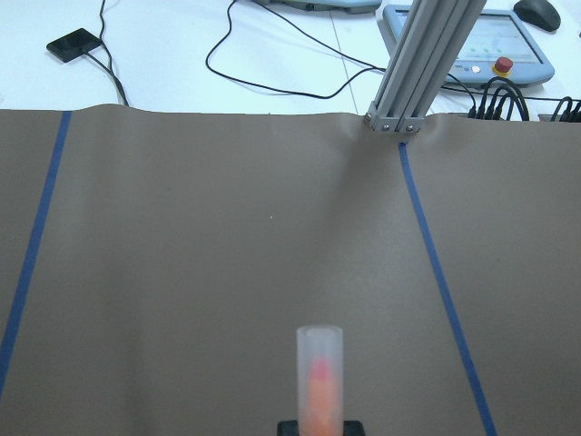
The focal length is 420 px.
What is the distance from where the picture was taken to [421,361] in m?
0.387

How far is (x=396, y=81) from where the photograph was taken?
1.557 feet

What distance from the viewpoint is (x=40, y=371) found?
0.339m

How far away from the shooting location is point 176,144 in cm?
48.7

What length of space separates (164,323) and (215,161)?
7.64 inches

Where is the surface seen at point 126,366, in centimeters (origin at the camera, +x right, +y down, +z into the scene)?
(-13.6, 12.2, 35.0)

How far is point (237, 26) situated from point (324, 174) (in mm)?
464

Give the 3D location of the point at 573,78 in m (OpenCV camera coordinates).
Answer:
(0.577, -0.288, 0.854)

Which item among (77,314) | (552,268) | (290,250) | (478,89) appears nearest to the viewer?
(77,314)

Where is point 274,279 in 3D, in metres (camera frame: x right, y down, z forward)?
(-0.016, 0.058, 0.412)

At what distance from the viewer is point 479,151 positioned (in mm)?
548

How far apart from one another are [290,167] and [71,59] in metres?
0.460

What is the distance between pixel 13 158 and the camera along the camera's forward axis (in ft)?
1.468

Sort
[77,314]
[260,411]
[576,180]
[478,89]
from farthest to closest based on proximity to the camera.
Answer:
[478,89]
[576,180]
[77,314]
[260,411]

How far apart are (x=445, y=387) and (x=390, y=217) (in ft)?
0.596

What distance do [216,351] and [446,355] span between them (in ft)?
0.693

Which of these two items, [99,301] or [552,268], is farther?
[552,268]

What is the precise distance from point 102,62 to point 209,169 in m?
0.377

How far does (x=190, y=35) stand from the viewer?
0.769m

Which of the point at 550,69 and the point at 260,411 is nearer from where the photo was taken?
the point at 260,411

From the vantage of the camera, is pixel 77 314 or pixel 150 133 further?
pixel 150 133

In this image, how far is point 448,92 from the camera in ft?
2.522

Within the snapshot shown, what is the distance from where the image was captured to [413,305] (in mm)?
416
